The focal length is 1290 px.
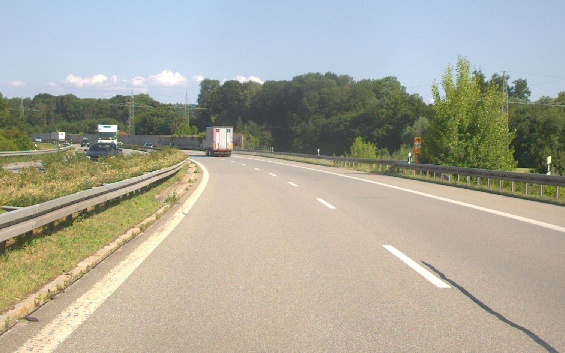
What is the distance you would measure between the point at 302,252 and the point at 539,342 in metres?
8.50

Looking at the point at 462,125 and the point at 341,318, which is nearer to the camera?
the point at 341,318

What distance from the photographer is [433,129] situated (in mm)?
70029

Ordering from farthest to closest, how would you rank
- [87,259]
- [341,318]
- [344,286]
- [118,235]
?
[118,235], [87,259], [344,286], [341,318]

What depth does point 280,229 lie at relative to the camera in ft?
76.6

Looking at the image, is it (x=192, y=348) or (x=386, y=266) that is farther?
(x=386, y=266)

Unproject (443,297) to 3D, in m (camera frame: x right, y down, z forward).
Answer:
(1.64, 1.22, 13.08)

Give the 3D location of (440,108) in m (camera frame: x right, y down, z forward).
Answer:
(8.56, -3.64, 69.56)

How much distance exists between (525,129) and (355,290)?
2220 inches

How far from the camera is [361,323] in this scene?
11.1m

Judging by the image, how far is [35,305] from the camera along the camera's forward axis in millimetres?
11676

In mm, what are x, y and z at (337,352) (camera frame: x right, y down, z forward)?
(409, 1294, 9516)

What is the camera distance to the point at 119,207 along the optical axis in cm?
2625

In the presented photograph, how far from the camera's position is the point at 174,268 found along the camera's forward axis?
1610 centimetres

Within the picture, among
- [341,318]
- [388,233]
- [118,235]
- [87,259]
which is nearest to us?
[341,318]

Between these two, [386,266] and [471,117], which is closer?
[386,266]

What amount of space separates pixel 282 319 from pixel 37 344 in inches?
93.6

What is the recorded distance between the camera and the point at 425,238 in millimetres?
21160

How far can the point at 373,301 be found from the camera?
41.7ft

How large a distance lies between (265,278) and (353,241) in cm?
547

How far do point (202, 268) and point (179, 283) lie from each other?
1786 millimetres

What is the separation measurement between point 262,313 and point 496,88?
58.1m

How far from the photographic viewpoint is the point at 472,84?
6782cm
